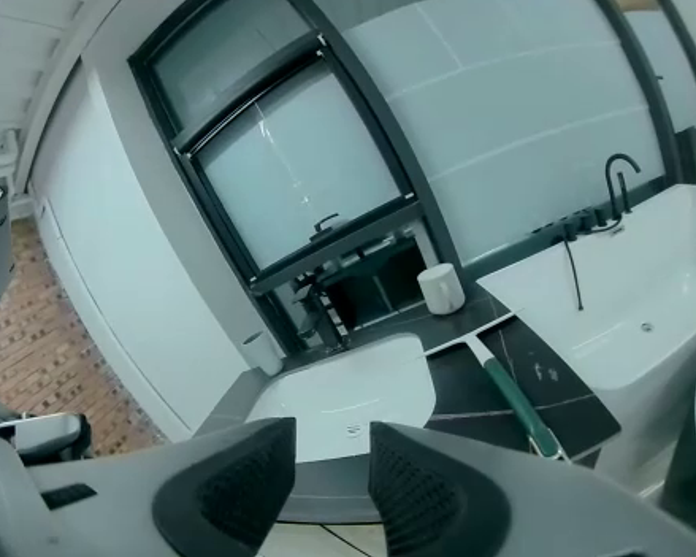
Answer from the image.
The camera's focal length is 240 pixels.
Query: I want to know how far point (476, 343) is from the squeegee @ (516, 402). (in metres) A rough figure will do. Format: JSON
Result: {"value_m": 0.12}
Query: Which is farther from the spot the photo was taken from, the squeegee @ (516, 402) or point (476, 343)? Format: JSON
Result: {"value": "point (476, 343)"}
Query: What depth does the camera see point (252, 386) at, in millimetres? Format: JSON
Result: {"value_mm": 623}
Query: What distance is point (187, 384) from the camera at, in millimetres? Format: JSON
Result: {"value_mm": 1062}
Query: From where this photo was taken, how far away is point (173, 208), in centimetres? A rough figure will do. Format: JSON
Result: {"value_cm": 89}
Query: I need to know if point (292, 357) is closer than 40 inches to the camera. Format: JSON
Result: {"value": true}
